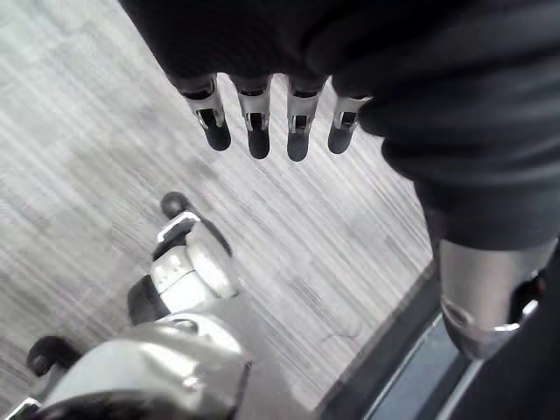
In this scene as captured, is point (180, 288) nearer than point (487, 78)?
No

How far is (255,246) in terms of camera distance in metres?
0.588

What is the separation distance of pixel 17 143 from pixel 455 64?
67.5cm

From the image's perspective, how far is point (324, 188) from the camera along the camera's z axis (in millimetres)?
631

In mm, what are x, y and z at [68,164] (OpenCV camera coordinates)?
(-408, -97, 494)

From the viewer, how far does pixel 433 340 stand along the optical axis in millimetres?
549

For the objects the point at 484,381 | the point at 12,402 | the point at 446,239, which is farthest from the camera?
the point at 484,381

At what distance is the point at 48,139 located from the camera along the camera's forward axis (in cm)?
48.5

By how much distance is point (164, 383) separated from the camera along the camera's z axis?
0.123m

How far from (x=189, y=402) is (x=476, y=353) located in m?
0.122

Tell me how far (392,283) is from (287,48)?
2.275ft

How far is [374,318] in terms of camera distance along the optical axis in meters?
0.659

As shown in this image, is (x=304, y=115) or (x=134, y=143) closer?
(x=304, y=115)

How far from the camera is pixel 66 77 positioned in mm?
491

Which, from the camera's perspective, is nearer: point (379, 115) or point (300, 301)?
point (379, 115)

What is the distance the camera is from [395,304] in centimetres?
67.5

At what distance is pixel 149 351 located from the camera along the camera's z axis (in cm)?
13.3

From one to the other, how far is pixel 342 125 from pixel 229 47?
0.092m

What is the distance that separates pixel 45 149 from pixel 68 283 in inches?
9.80

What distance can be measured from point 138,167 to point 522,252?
1.932 ft

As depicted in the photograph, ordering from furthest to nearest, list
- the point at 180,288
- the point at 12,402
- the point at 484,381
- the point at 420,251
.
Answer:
the point at 420,251, the point at 484,381, the point at 12,402, the point at 180,288

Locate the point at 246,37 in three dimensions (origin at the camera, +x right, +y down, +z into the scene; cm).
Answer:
(-1.1, -4.6, 6.8)

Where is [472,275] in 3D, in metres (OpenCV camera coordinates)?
(0.054, 0.017, 0.078)
